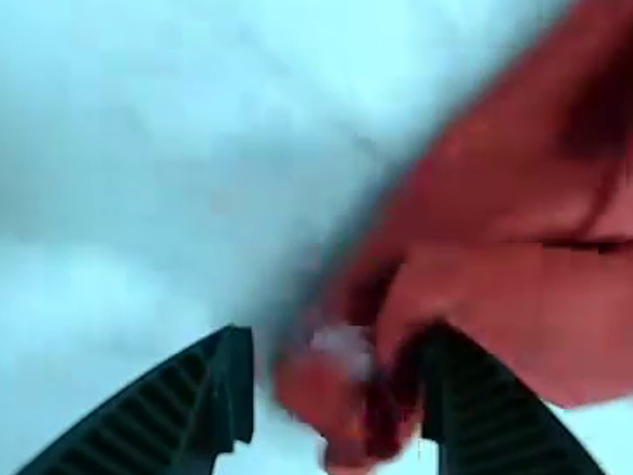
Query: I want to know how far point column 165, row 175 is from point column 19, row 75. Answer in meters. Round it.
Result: 0.03
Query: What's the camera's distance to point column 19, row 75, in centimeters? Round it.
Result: 12
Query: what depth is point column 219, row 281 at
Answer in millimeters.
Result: 146
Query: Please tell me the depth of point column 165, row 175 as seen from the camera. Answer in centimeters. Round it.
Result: 13
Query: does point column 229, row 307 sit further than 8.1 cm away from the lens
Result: Yes.
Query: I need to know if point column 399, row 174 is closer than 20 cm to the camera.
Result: Yes.
